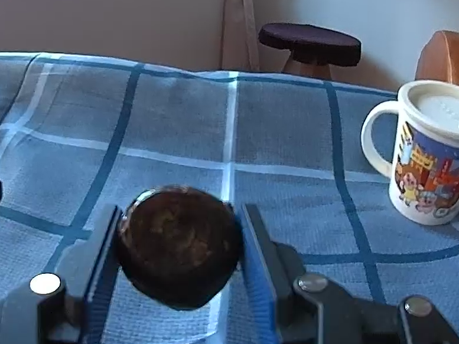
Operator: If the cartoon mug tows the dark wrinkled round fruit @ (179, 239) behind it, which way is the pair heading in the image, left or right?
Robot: Right
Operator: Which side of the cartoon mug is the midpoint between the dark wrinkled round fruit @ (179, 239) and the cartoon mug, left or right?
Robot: Left
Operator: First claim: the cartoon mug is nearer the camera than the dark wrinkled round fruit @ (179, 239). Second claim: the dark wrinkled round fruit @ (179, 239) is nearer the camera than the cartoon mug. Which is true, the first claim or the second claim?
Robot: The second claim
